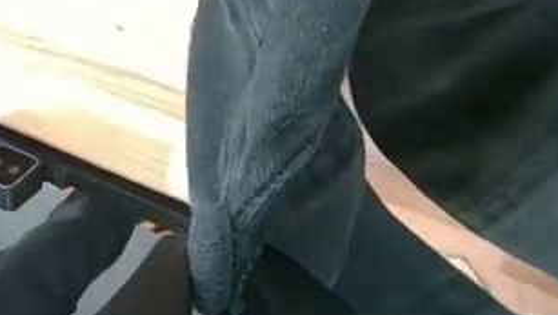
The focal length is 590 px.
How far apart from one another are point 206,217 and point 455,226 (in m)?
0.329

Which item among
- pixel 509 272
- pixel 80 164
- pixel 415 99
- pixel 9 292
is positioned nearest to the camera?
pixel 415 99

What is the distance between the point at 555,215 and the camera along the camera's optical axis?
21.8 cm

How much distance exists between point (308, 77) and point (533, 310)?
0.368 metres

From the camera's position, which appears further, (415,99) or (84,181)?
(84,181)

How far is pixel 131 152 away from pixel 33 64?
4.10 inches

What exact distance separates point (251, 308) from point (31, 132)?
0.437 meters

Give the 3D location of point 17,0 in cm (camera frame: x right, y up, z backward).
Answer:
(-19.5, 11.8, -41.6)

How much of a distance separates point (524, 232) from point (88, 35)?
312 millimetres

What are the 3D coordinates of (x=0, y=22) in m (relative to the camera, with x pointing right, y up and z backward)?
(-0.216, 0.106, -0.430)

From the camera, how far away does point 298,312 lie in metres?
0.074

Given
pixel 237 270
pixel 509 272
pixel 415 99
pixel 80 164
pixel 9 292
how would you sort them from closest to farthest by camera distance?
pixel 237 270, pixel 415 99, pixel 509 272, pixel 80 164, pixel 9 292

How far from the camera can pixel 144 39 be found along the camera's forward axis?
0.400 metres

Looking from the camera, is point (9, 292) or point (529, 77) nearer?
point (529, 77)

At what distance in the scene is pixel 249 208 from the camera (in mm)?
98

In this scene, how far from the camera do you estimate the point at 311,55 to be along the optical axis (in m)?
0.105

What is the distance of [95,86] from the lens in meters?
0.432

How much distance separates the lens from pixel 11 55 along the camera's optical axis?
44.1 cm

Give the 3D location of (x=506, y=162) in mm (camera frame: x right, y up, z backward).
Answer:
(75, -2, -217)

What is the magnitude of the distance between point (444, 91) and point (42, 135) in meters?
0.365

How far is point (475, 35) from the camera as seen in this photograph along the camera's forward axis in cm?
19.4

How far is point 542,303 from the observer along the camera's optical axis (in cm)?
41.2
